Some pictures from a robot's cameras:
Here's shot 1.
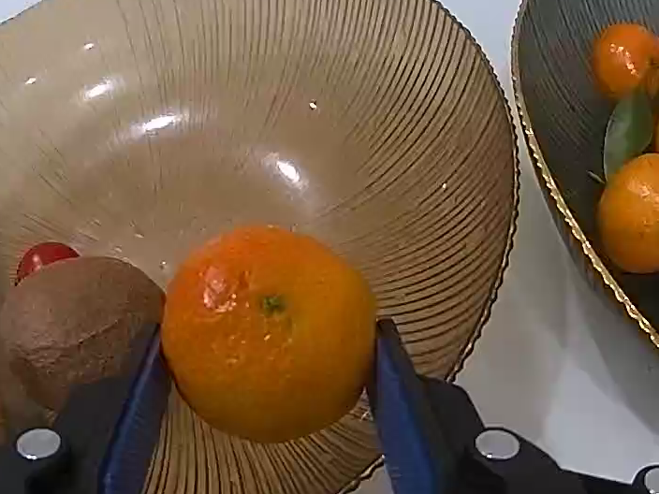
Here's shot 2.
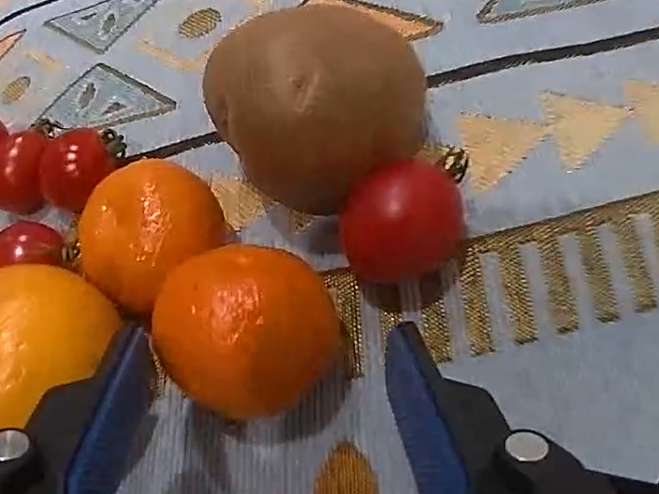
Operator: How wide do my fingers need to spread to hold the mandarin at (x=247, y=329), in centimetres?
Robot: 4.0 cm.
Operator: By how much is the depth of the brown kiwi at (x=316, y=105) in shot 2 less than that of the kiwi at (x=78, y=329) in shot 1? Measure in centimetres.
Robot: 3.8 cm.
